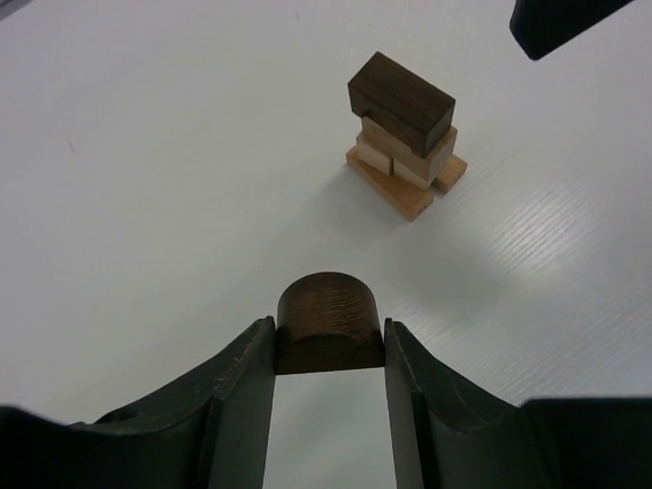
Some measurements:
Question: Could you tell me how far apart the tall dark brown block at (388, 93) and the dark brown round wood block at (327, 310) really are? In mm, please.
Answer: about 177 millimeters

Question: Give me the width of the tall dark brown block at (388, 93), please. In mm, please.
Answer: about 35 millimeters

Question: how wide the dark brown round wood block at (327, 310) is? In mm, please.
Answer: about 31 millimeters

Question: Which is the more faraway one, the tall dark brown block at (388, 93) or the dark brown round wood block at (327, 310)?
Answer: the tall dark brown block

